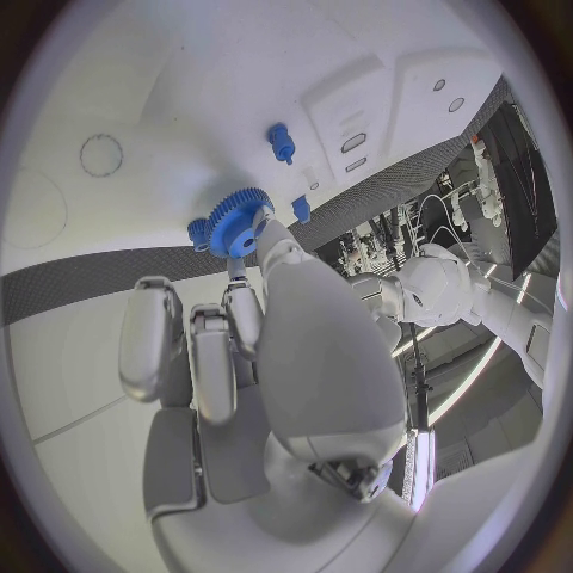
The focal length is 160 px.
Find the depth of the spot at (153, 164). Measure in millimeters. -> About 64 millimeters
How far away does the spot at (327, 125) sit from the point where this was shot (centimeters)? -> About 8.8 centimeters
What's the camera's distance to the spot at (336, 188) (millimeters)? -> About 201 millimeters
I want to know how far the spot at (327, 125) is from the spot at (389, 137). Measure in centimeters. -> About 8.4 centimeters
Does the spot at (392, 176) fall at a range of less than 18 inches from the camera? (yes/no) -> Yes
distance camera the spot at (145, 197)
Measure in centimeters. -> About 7.9 centimeters
